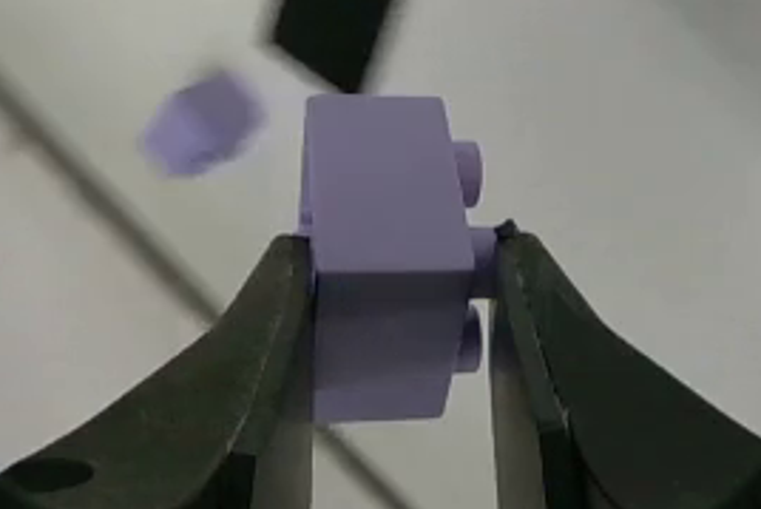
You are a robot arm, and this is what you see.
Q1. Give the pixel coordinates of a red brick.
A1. I can't spot any red brick.

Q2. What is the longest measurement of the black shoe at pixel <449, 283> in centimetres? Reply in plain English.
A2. There isn't a black shoe in this view.

